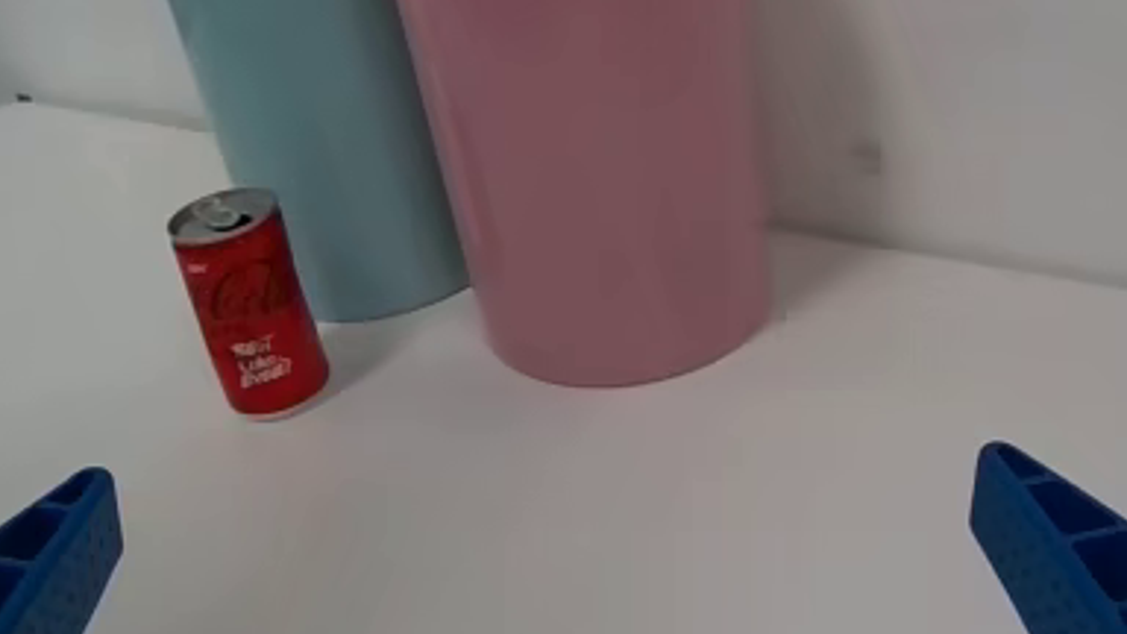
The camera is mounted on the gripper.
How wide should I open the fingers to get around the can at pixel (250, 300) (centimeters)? about 5.0 centimeters
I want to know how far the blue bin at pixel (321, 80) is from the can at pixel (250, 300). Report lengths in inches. about 4.5 inches
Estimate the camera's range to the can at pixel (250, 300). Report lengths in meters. about 0.532 meters
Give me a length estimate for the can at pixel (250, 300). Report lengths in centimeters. about 10.9 centimeters
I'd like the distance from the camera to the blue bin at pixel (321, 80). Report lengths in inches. about 22.5 inches
